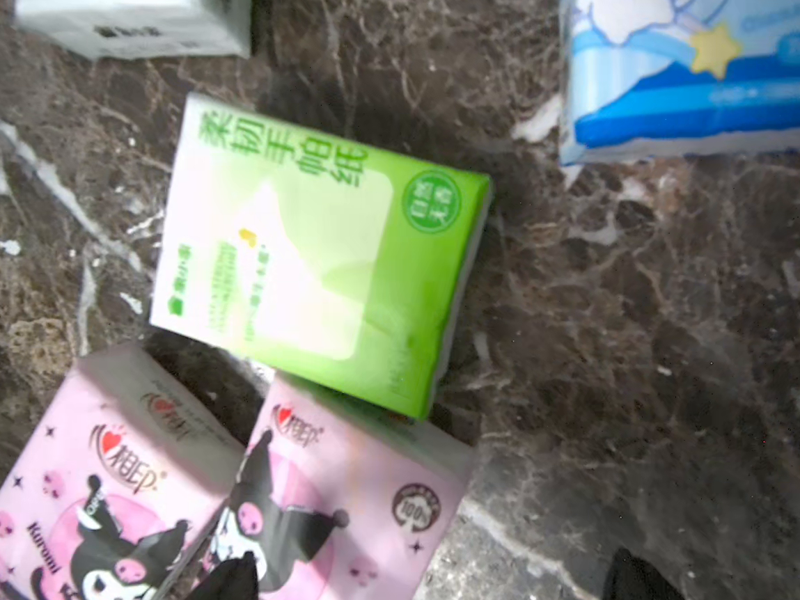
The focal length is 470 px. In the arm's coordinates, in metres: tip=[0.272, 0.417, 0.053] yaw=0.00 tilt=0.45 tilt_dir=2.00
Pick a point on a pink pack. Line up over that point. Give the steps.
Pink pack: pixel (343, 530)
Where the gripper would land: (438, 547)
Error right in the image ≈ -0.022 m
Error up in the image ≈ 0.001 m
Image right, in the arm's axes = (cos(yaw), sin(yaw)) = (cos(0.00), sin(0.00)) = (1.000, 0.000)
Image up, in the arm's axes = (-sin(yaw), cos(yaw)) = (0.000, 1.000)
Move = error right × image right + error up × image up = -0.022 × (1.000, 0.000) + 0.001 × (0.000, 1.000) = (-0.022, 0.001) m
Target = tip + move = (0.272, 0.417) + (-0.022, 0.001) = (0.250, 0.418) m
Length of the move = √((-0.022)² + 0.001²) = 0.022 m
Lined up to begin with (within 0.02 m)? 0.022 ≥ 0.02, so no
